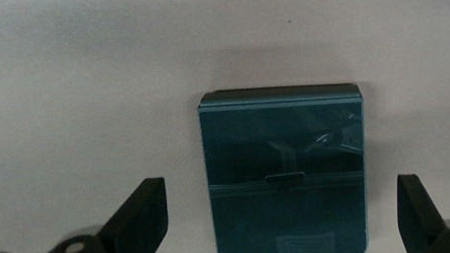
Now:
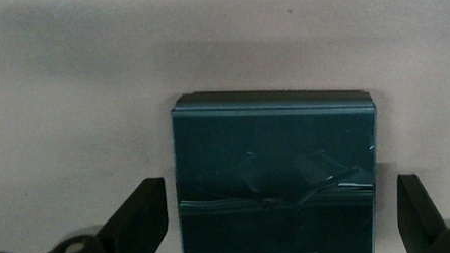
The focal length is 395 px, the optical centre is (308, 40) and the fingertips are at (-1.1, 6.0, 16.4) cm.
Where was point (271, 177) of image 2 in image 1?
[282, 162]
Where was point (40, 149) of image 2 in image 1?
[91, 141]
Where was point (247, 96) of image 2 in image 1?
[257, 92]
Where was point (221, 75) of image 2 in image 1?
[236, 76]
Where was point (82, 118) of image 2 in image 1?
[124, 114]
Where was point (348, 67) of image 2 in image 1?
[339, 65]
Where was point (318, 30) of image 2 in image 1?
[313, 36]
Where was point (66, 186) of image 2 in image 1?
[114, 171]
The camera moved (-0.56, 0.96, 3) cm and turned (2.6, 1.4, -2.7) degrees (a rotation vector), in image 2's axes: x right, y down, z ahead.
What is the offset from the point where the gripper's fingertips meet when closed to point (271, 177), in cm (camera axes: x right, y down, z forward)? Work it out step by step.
In image 1: (282, 162)
Lens distortion: small
Corrected for the turn = (282, 162) rotated by (-2.6, -1.4, 2.7) degrees = (266, 181)
Disparity in x = 266 - 271 = -5 px, too small to triangulate
Estimated depth: about 13.8 cm
Right of the camera = (x - centre x) * depth / focal length = (271 - 308) * 13.8 / 395 = -1.3 cm
Down from the camera = (y - centre y) * depth / focal length = (177 - 40) * 13.8 / 395 = 4.8 cm
Offset = (right, down, depth) - fingertips = (-1.3, 4.8, 13.8) - (-1.1, 6.0, 16.4) = (-0.2, -1.2, -2.6) cm
Between the fingers? maybe
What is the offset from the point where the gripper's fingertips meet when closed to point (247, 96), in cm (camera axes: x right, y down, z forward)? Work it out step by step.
In image 1: (257, 92)
Lens distortion: small
Corrected for the turn = (257, 92) rotated by (-2.6, -1.4, 2.7) degrees = (244, 108)
Disparity in y = 108 - 96 = 12 px
Pixels from centre = 108 - 40 = 68 px
Depth = (focal length * move down - pixels from centre * move ahead) / disparity = (395 * 0.96 - 68 * 3) / 12 = (379.2 - 204) / 12 = 175.2 / 12 = 14.6 cm
Right of the camera = (x - centre x) * depth / focal length = (247 - 308) * 14.6 / 395 = -2.3 cm
Down from the camera = (y - centre y) * depth / focal length = (96 - 40) * 14.6 / 395 = 2.1 cm
Offset = (right, down, depth) - fingertips = (-2.3, 2.1, 14.6) - (-1.1, 6.0, 16.4) = (-1.2, -3.9, -1.8) cm
Between the fingers? no
